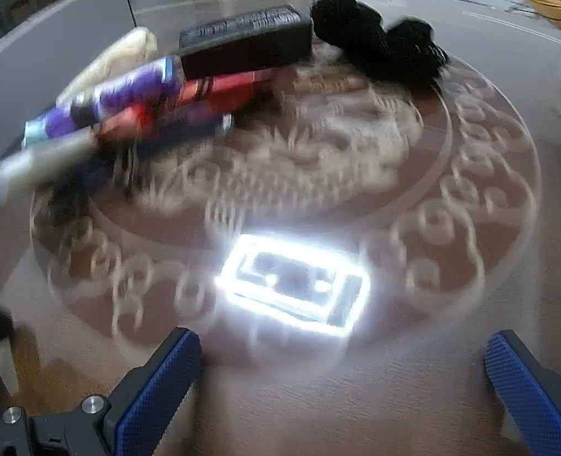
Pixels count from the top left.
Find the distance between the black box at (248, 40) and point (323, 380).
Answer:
7.6 inches
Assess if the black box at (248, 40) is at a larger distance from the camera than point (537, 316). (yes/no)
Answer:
yes
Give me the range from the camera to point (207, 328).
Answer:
5.7 inches
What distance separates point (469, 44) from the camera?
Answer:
11.7 inches
